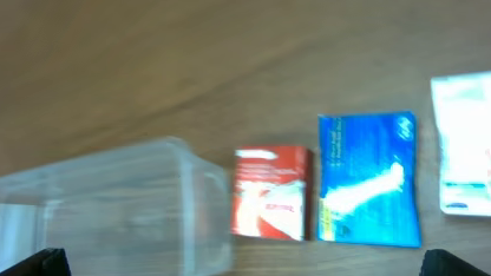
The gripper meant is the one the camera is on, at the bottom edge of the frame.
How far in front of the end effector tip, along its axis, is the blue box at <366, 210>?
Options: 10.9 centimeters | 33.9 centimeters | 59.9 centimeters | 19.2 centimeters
19.2 centimeters

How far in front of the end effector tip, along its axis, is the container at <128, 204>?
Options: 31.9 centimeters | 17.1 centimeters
31.9 centimeters

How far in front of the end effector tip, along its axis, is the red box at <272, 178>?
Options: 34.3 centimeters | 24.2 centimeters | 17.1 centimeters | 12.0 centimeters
24.2 centimeters

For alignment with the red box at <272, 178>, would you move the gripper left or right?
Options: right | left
right

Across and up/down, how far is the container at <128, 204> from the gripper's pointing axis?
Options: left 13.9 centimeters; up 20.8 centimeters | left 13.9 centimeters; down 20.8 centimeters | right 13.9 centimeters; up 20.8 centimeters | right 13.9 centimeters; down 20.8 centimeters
left 13.9 centimeters; down 20.8 centimeters

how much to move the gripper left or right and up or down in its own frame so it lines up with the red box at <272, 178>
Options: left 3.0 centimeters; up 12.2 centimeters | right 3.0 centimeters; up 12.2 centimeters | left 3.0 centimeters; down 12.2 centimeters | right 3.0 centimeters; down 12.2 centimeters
right 3.0 centimeters; down 12.2 centimeters

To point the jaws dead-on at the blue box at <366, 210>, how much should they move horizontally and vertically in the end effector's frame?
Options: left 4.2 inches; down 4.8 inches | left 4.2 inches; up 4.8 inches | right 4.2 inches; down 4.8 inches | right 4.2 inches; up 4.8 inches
right 4.2 inches; down 4.8 inches

